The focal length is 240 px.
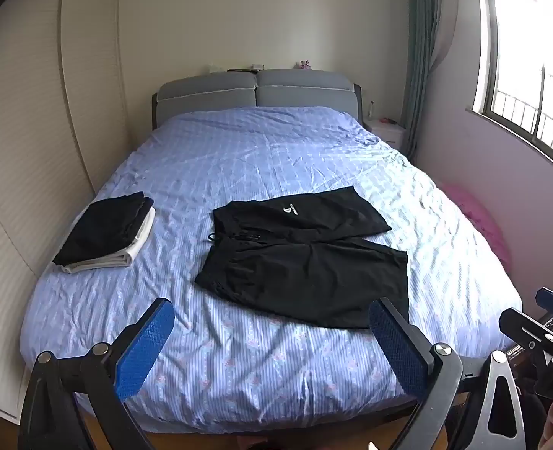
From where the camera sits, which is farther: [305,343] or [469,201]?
[469,201]

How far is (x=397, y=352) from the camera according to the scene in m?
0.08

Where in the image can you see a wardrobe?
(26, 126)

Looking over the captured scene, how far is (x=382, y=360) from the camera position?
398 mm

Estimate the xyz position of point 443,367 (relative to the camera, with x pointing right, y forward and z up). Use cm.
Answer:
(5.8, 5.4, -4.8)

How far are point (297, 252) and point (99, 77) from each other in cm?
219.6

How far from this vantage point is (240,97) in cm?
169.7

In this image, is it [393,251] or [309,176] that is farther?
[309,176]

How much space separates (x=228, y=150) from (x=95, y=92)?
1.48 metres

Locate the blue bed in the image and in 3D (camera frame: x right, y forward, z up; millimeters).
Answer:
(236, 164), at (-174, 1002, 264)

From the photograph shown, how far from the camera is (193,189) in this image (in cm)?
84.5

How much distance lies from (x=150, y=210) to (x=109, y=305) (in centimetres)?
35.4

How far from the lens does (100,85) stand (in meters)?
1.35

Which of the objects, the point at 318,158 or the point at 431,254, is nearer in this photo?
the point at 431,254

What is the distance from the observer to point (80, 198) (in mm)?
1304

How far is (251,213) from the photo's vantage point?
2.364 feet

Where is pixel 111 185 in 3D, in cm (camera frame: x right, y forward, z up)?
(-80.9, 94.2, 20.3)

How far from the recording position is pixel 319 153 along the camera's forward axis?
1.13m

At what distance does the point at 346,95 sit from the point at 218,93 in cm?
108.4
